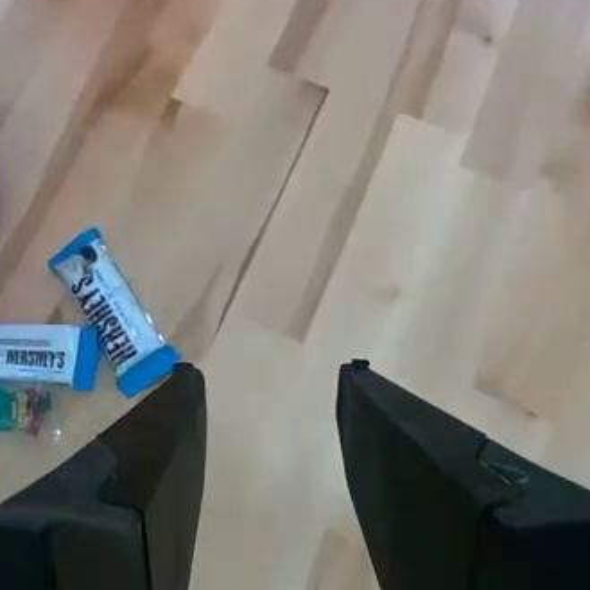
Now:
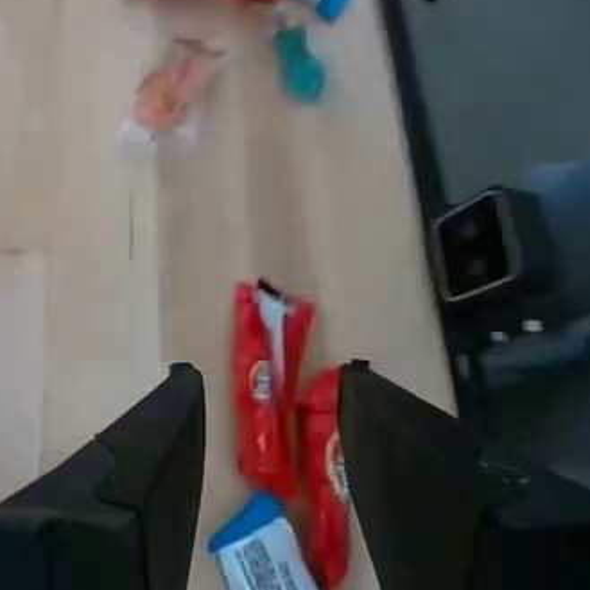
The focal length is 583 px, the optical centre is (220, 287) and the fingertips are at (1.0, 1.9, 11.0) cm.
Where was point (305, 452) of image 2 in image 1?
out of view
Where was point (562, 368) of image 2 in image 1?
out of view
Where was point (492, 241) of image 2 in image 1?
out of view
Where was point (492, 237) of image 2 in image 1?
out of view
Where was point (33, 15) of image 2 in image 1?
[589, 214]
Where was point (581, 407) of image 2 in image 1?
out of view
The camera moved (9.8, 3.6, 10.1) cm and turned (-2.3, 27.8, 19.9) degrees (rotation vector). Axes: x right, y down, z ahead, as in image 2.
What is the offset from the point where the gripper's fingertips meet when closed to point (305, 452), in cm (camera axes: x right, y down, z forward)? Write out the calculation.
Match in image 1: out of view, so can't triangulate
Depth: about 23.5 cm
Right of the camera = (x - centre x) * depth / focal length = (305 - 220) * 23.5 / 583 = 3.4 cm
Down from the camera = (y - centre y) * depth / focal length = (452 - 287) * 23.5 / 583 = 6.7 cm
Offset = (right, down, depth) - fingertips = (3.4, 6.7, 23.5) - (1.0, 1.9, 11.0) = (2.4, 4.8, 12.5) cm
Between the fingers? no
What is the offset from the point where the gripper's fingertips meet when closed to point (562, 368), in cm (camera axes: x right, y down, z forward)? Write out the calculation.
Match in image 1: out of view, so can't triangulate
Depth: about 28.3 cm
Right of the camera: about 16.8 cm
Down from the camera: about 4.0 cm
Offset = (right, down, depth) - fingertips = (16.8, 4.0, 28.3) - (1.0, 1.9, 11.0) = (15.8, 2.1, 17.3) cm
Between the fingers? no
